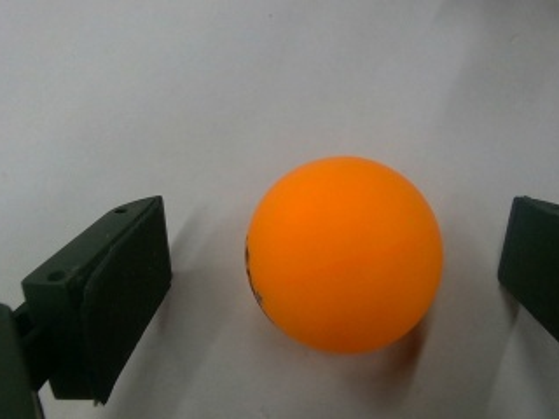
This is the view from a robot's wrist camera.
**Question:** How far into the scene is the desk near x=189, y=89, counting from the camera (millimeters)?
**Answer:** Approximately 127mm.

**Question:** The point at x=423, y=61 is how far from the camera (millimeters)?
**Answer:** It's roughly 128mm from the lens.

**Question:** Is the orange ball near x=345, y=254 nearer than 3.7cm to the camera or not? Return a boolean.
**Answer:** False

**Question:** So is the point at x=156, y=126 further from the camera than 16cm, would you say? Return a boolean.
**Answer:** False

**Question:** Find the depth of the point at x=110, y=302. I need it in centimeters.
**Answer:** Looks like 6.6cm.

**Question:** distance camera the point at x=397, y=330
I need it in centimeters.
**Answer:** Somewhere near 6.5cm.

